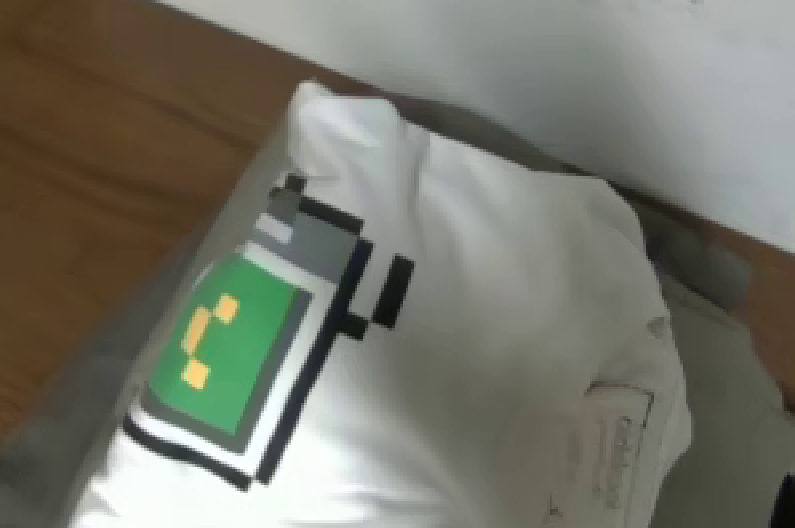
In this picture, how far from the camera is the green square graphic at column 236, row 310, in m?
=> 0.308 meters.
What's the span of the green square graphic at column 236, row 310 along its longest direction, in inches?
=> 2.3 inches.
